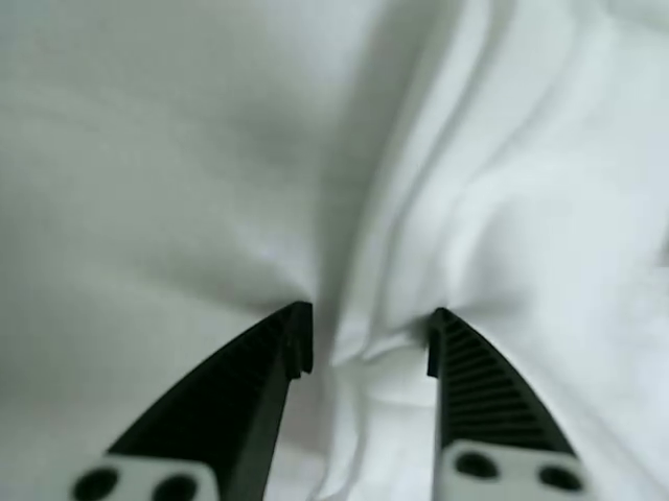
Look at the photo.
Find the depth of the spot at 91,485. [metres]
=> Maybe 0.073 m.
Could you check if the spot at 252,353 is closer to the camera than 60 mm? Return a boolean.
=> False
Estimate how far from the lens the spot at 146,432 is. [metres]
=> The spot at 146,432 sits about 0.085 m away.
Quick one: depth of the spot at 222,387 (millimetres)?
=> 97 mm.
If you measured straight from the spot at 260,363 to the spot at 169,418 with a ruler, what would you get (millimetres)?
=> About 23 mm, straight-line.
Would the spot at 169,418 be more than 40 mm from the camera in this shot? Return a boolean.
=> True
